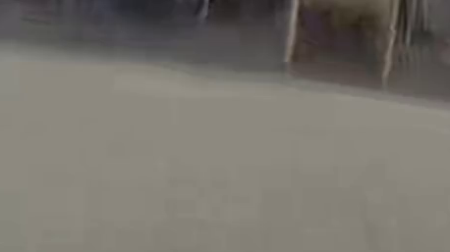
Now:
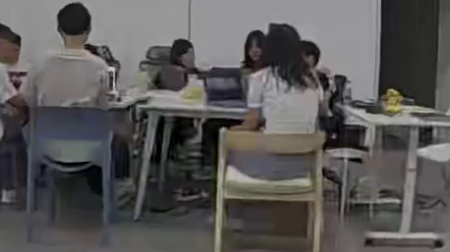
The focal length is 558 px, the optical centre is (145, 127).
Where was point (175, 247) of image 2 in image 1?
[242, 50]
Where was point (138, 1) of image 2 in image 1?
out of view
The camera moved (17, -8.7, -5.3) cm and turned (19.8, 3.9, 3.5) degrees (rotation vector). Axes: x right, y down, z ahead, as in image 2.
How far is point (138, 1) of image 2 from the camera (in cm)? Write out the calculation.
Same point in image 1: out of view, so can't triangulate
Depth: about 594.9 cm
